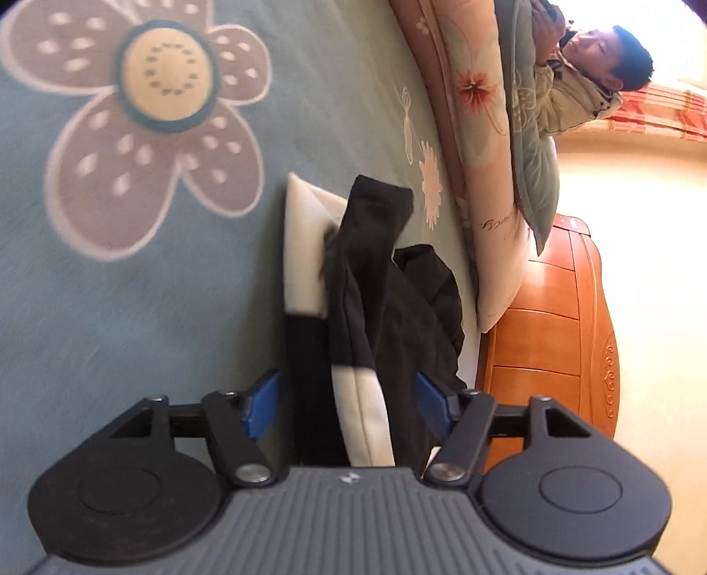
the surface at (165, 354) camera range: 12.3 cm
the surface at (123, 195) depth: 10.1 cm
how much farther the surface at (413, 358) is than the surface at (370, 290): 13.9 cm
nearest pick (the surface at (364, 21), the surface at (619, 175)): The surface at (364, 21)
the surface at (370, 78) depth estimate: 29.4 cm
